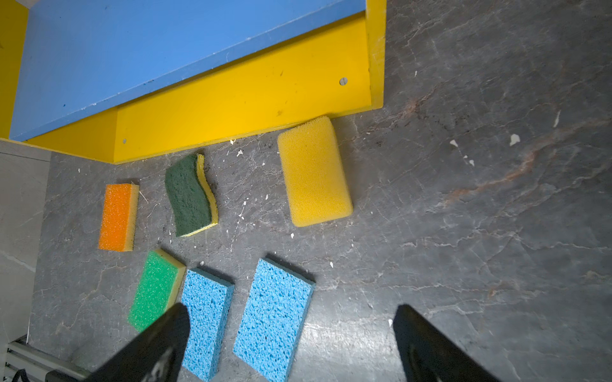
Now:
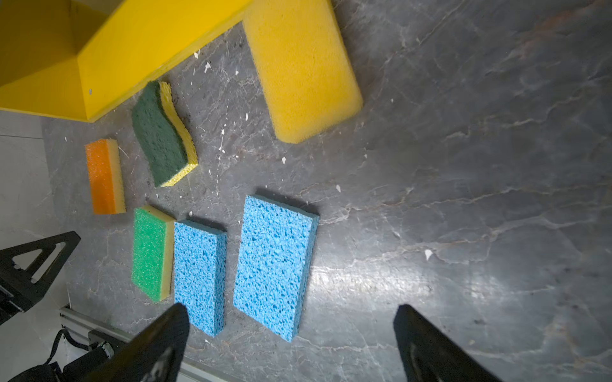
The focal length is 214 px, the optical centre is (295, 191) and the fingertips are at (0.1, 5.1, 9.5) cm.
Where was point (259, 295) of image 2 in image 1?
[259, 345]
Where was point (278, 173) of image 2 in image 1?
[286, 244]
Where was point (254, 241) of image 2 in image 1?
[261, 297]
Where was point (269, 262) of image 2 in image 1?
[271, 316]
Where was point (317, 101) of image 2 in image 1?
[324, 206]
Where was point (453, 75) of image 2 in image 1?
[408, 207]
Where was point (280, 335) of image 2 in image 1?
out of view
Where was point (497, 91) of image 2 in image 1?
[432, 223]
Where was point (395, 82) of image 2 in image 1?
[374, 202]
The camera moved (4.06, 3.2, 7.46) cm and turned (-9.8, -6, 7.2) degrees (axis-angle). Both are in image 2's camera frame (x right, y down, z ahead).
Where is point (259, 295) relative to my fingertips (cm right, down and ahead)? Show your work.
Match in image 1: (259, 345)
Lens distortion: small
With the camera's turn undone = (259, 345) rotated by (9.8, 6, -7.2) degrees = (299, 296)
Shift in x = 299 - 259 = 40 px
Pixels from centre = 299 - 295 = 4 px
Depth = (focal length * move right - pixels from centre * move ahead) / shift = (214 * 4.06 - 4 * 7.46) / 40 = (868.84 - 29.84) / 40 = 839 / 40 = 21.0 cm
Right of the camera ≈ -3.4 cm
Down from the camera ≈ 9.6 cm
From the fingertips = (right, down, depth) - fingertips = (-3.4, 9.6, 21.0) - (0.1, 5.1, 9.5) = (-3.5, 4.5, 11.5) cm
Between the fingers? no
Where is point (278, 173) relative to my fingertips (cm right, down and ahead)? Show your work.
Match in image 1: (286, 244)
Lens distortion: small
With the camera's turn undone = (286, 244) rotated by (9.8, 6, -7.2) degrees = (313, 206)
Shift in x = 313 - 278 = 35 px
Pixels from centre = 313 - 295 = 18 px
Depth = (focal length * move right - pixels from centre * move ahead) / shift = (214 * 4.06 - 18 * 7.46) / 35 = (868.84 - 134.28) / 35 = 734.56 / 35 = 21.0 cm
Right of the camera ≈ -1.7 cm
Down from the camera ≈ -1.6 cm
From the fingertips = (right, down, depth) - fingertips = (-1.7, -1.6, 21.0) - (0.1, 5.1, 9.5) = (-1.8, -6.7, 11.5) cm
Between the fingers? no
